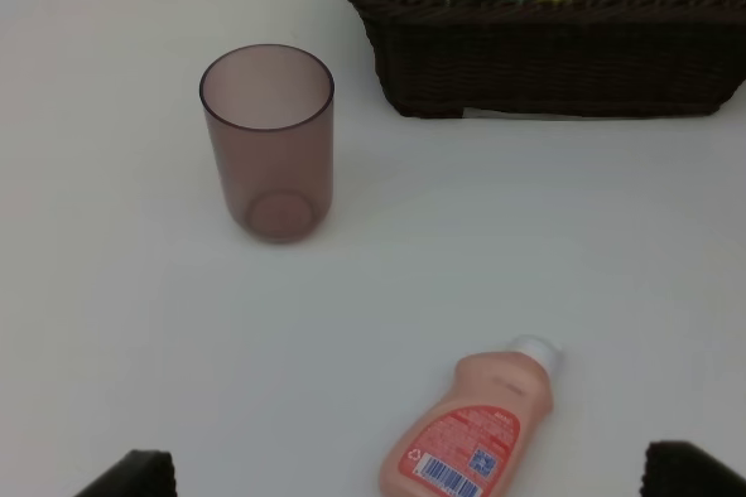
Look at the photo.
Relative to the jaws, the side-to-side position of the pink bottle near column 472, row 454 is 3.8 centimeters to the right.
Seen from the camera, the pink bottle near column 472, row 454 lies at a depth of 36.0 centimeters.
